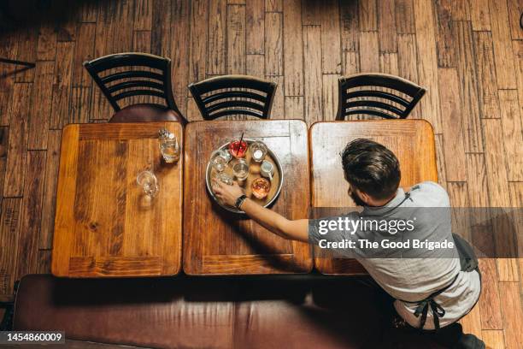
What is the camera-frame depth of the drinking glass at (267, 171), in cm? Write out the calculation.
Opposite edges: (266, 159), (266, 178)
Real span across the line of sight ≈ 9.1 cm
Span in the image = 178 - 159 = 19 px
Focal length ≈ 380 px
Depth = focal length × real span / span in the image = 380 × 9.1 / 19 = 182.0 cm
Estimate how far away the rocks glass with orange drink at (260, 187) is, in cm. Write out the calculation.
Opposite edges: (261, 177), (261, 199)
Real span across the line of sight ≈ 10.9 cm
Span in the image = 199 - 177 = 22 px
Depth = focal length × real span / span in the image = 380 × 10.9 / 22 = 188.3 cm
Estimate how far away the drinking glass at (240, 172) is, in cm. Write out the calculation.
Opposite edges: (240, 158), (240, 182)
Real span across the line of sight ≈ 11.9 cm
Span in the image = 182 - 158 = 24 px
Depth = focal length × real span / span in the image = 380 × 11.9 / 24 = 188.4 cm
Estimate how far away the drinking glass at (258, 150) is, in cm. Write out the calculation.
Opposite edges: (258, 140), (258, 162)
Real span across the line of sight ≈ 11.2 cm
Span in the image = 162 - 140 = 22 px
Depth = focal length × real span / span in the image = 380 × 11.2 / 22 = 193.5 cm
